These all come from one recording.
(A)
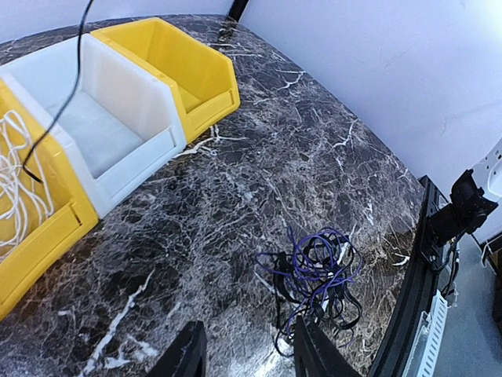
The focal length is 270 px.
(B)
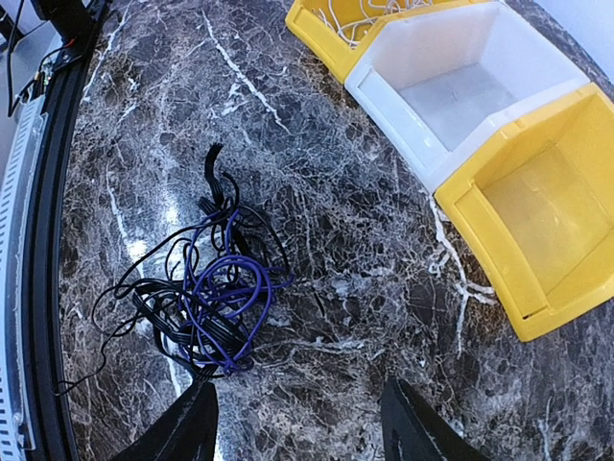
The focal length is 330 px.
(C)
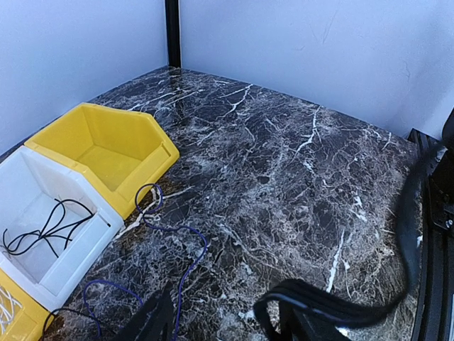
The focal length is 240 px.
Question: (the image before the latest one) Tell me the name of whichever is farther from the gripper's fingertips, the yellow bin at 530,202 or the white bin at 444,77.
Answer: the white bin

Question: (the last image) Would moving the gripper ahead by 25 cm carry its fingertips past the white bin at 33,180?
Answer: yes

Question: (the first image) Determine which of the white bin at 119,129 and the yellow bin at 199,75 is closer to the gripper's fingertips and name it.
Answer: the white bin

